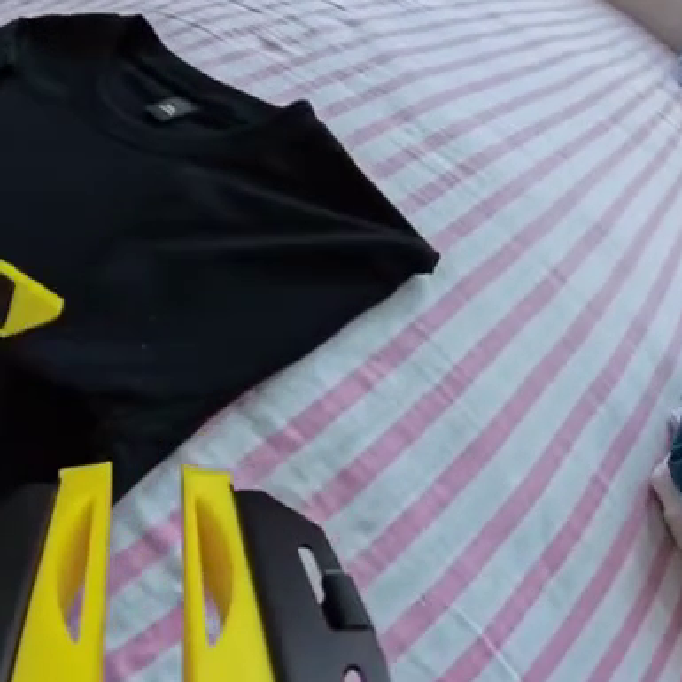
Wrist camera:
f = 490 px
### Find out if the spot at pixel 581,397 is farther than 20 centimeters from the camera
Yep.

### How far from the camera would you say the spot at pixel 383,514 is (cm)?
30.7 centimeters.

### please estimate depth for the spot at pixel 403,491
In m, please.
0.319 meters.

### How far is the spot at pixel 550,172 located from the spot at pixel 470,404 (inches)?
14.7 inches.

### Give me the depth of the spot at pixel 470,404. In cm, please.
37.4 centimeters.

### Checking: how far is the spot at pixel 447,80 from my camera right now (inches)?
25.5 inches.

